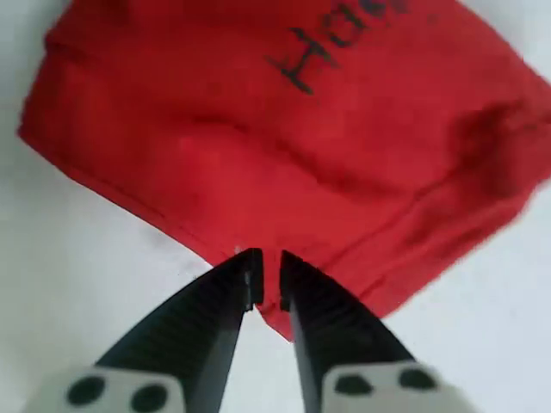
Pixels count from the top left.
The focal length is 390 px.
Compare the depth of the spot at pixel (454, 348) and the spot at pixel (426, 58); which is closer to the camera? It looks like the spot at pixel (426, 58) is nearer.
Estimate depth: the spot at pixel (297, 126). It's roughly 15.6 centimeters from the lens.
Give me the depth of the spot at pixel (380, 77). Its depth is about 15.5 centimeters.
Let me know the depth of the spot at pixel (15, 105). Somewhere near 17.3 centimeters.
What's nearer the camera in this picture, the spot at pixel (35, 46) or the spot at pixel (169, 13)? Going with the spot at pixel (169, 13).
